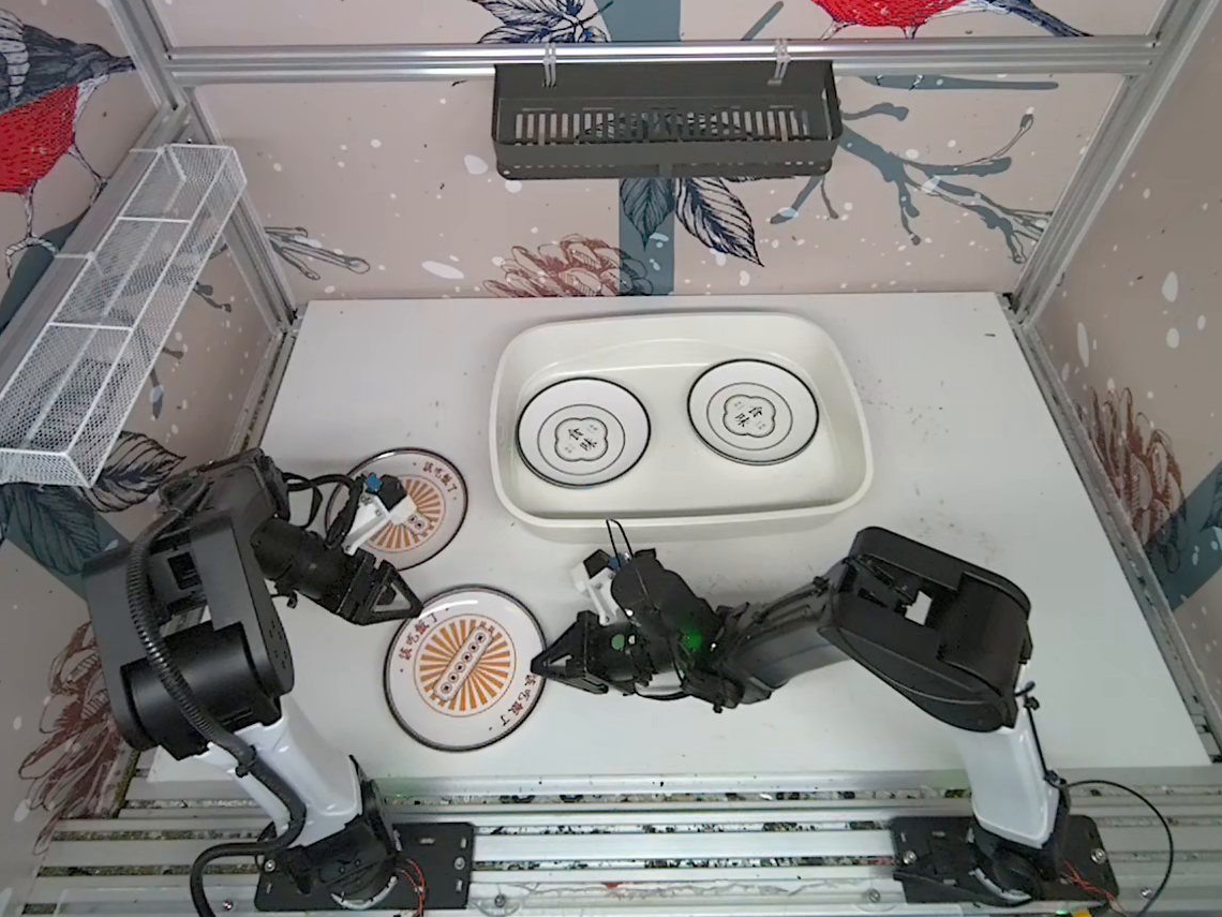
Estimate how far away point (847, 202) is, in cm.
114.6
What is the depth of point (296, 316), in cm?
125.9
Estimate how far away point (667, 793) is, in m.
0.814
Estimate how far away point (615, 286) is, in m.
1.259
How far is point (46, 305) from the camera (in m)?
0.735
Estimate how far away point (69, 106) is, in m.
0.820
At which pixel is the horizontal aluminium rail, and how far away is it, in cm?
(31, 52), 77.0 cm
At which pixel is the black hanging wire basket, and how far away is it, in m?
(614, 119), 1.080 m
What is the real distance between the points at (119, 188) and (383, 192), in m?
0.338
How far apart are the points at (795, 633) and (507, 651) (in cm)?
40.4
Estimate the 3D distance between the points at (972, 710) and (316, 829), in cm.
50.4
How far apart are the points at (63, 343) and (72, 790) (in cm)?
46.4
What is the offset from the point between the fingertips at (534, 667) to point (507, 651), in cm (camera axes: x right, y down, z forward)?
-3.2, -1.2, 1.5
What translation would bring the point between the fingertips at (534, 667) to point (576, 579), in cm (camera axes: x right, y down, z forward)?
4.6, -9.3, 1.8
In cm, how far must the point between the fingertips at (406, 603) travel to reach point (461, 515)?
14.3
